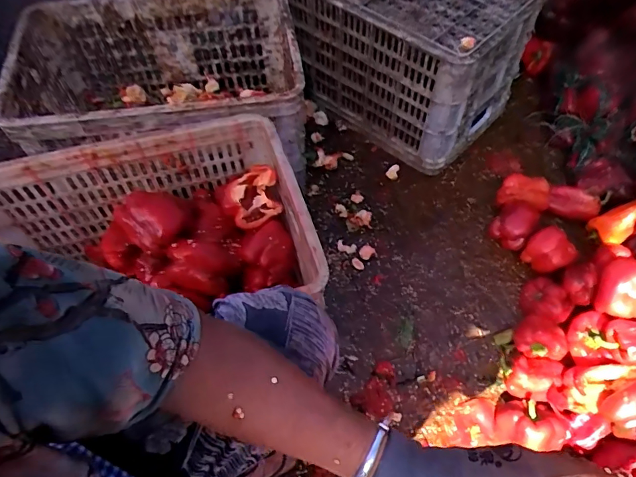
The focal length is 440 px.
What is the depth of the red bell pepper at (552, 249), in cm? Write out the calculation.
Edge pixels: (521, 261), (565, 232)
True size ≈ 10.5 cm
Apparent size = √((565 − 521)² + (261 − 232)²) = 53 px
Depth = focal length × true size ÷ apparent size = 440 × 10.5 ÷ 53 = 87.2 cm
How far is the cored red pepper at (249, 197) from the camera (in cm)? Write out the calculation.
Edge pixels: (221, 206), (276, 172)
True size ≈ 10.9 cm
Apparent size = √((276 − 221)² + (206 − 172)²) = 65 px
Depth = focal length × true size ÷ apparent size = 440 × 10.9 ÷ 65 = 73.8 cm
